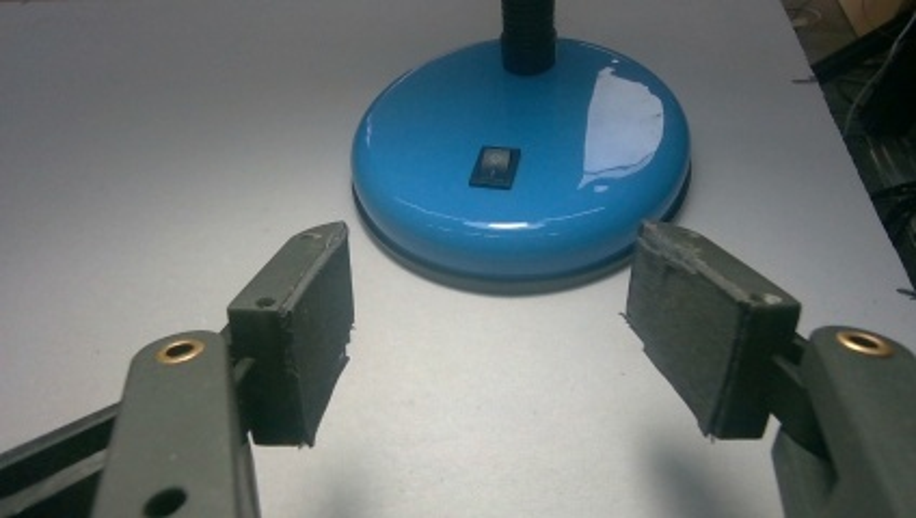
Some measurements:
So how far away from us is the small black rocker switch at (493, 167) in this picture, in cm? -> 17 centimeters or so.
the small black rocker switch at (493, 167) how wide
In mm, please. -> Approximately 14 millimeters.
